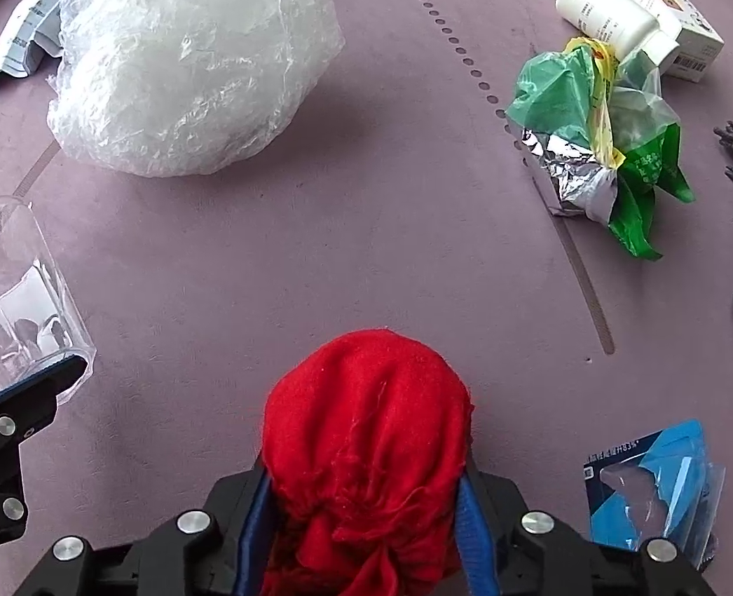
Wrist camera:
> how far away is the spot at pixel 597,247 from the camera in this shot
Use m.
0.178
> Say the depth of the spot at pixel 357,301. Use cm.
17.0
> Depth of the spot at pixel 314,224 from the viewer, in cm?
18.2
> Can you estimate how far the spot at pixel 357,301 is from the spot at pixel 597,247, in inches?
4.5
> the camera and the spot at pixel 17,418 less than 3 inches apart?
Nope
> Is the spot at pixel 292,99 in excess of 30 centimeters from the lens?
Nope
